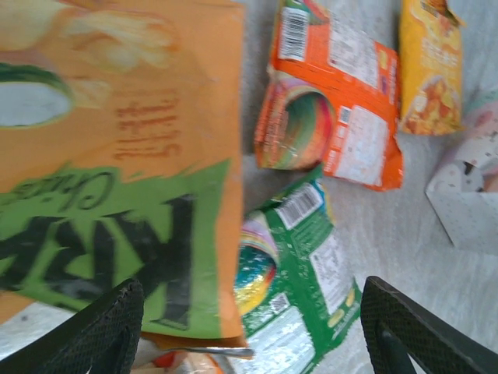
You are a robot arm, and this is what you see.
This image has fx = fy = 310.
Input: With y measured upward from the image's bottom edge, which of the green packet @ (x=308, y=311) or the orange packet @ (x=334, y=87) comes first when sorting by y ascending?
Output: the green packet
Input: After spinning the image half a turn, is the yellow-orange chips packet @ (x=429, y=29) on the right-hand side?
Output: no
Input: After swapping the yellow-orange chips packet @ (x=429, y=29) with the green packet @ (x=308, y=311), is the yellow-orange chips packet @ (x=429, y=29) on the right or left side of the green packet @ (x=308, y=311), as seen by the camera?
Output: left
